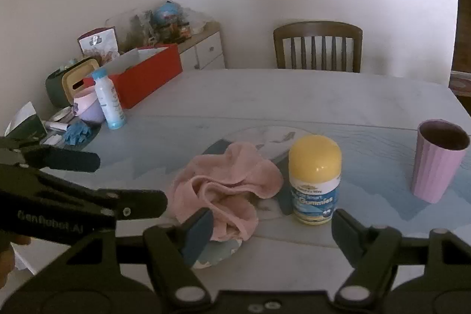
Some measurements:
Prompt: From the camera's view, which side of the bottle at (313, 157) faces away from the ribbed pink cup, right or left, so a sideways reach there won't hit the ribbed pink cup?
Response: Left.

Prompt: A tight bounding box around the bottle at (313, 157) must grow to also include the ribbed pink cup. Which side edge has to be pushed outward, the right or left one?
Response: Right.

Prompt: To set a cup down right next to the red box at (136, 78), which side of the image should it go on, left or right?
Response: Left.

